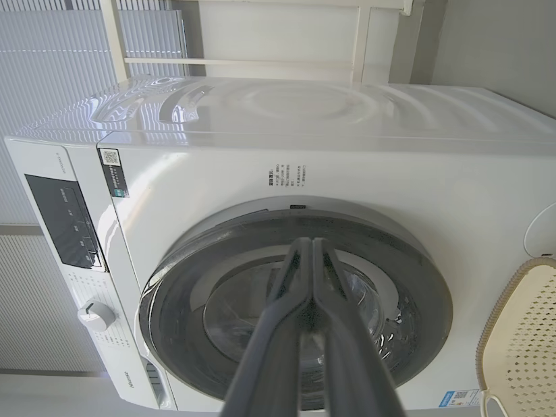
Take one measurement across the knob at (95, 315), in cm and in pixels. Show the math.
Real size ~ 5.0 cm
Endpoints: (83, 305), (108, 326)
Apparent size = sqrt((108 - 83)**2 + (326 - 305)**2) = 33 px
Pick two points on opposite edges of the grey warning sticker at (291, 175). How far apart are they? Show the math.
Real size ~ 4.6 cm
Endpoints: (268, 175), (306, 175)
Apparent size = 306 - 268 = 38 px
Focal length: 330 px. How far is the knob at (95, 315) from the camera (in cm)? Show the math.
Distance from the camera = focal length * real size / apparent size = 330 * 5.0 / 33 = 50.0 cm
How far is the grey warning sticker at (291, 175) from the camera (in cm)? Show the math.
Distance from the camera = focal length * real size / apparent size = 330 * 4.6 / 38 = 39.9 cm
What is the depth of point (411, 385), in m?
0.647
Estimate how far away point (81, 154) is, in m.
0.389
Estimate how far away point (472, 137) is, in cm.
44.2
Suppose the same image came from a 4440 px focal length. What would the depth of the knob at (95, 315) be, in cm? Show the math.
Distance from the camera = focal length * real size / apparent size = 4440 * 5.0 / 33 = 672.7 cm
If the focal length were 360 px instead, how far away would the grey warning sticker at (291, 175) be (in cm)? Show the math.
Distance from the camera = focal length * real size / apparent size = 360 * 4.6 / 38 = 43.6 cm
